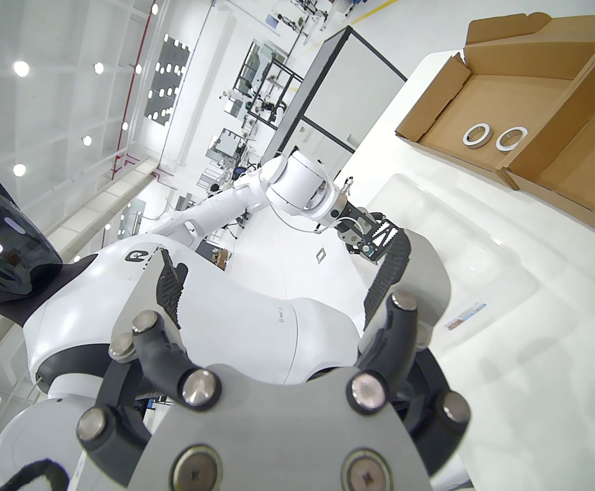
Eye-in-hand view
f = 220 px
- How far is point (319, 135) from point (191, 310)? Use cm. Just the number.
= 86
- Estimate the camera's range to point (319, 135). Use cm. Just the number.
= 95
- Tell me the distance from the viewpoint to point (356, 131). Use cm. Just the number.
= 99
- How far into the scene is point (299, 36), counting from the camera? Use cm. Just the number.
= 403
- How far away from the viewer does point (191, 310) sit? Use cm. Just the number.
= 39
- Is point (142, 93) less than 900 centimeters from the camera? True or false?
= true
